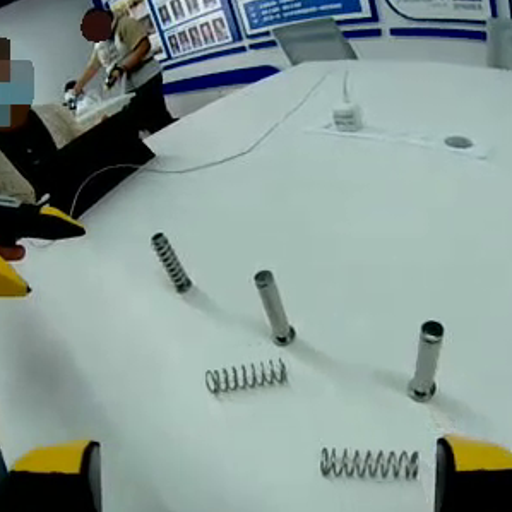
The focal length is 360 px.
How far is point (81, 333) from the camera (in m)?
0.314
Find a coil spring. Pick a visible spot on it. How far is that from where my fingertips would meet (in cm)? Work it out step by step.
Where the fingertips would meet: at (279, 439), depth: about 12.5 cm
Coil spring: at (237, 377), depth: about 22.9 cm
Ahead = object depth - fingertip depth = 22.9 - 12.5 = 10.4 cm
Right of the fingertips: about -2.4 cm
Down from the fingertips: about 0.6 cm
Distance = sqrt(ahead^2 + right^2 + down^2) = sqrt(10.4^2 + (-2.4)^2 + 0.6^2) = 10.7 cm
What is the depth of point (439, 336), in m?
0.154
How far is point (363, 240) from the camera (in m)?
0.309
